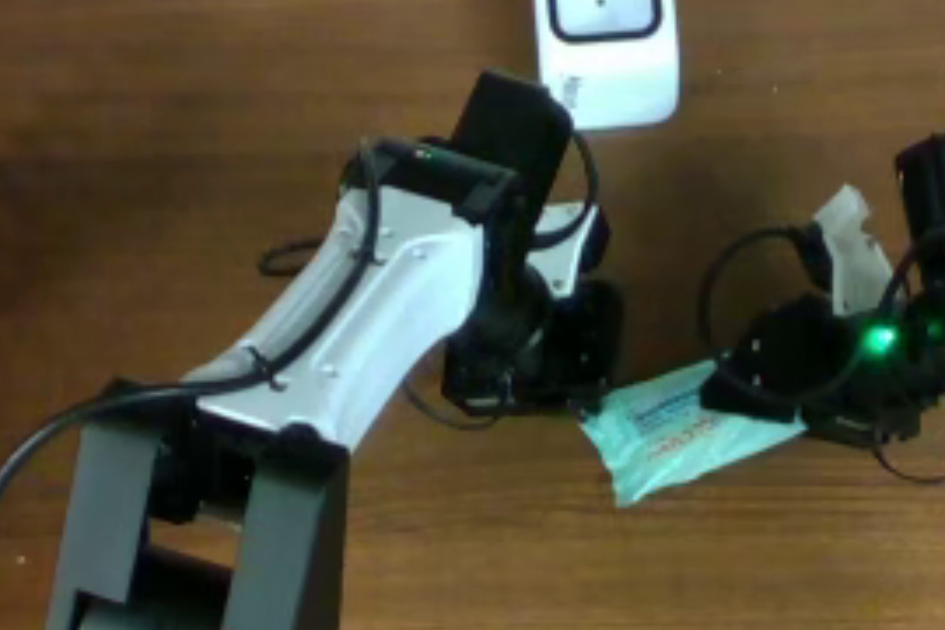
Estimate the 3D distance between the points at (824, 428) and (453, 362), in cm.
21.0
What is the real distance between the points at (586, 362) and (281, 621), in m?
0.346
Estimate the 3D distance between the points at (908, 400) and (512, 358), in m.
0.213
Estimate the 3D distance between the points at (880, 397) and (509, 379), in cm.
20.0
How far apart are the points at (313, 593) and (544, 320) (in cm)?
31.4
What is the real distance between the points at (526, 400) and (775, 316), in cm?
14.5
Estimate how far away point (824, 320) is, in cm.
87.3
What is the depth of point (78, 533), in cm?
56.0
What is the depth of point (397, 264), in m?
0.654
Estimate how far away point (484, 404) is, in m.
0.887
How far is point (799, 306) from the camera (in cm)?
86.6
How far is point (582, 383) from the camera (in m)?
0.861
